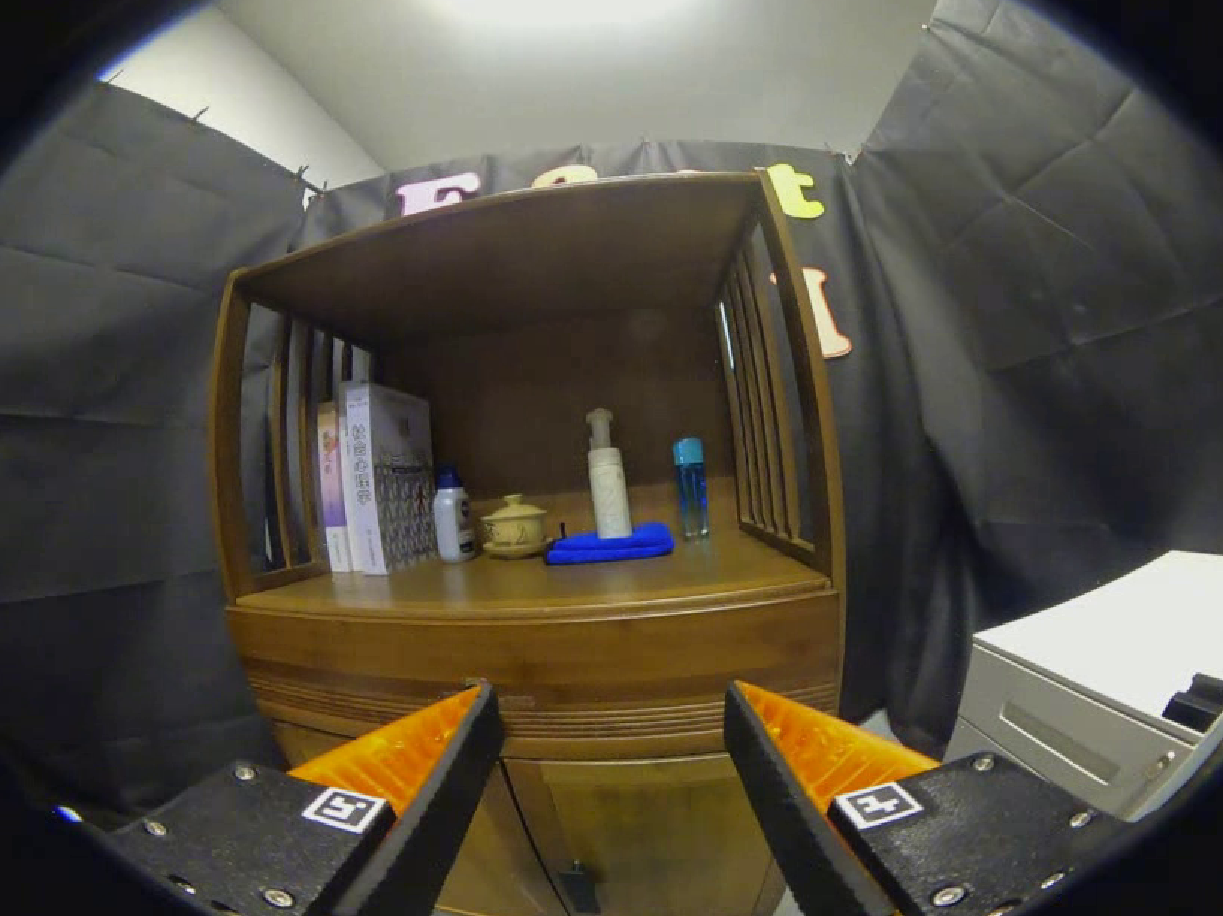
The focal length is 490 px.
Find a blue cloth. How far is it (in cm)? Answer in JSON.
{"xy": [585, 549], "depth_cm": 52.1}
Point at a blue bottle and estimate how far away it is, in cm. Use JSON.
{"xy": [691, 481], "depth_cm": 58.8}
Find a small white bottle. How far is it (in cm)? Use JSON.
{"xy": [604, 459], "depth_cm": 60.7}
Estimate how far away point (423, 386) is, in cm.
70.2
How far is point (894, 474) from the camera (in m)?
1.106
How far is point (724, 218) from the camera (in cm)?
39.2
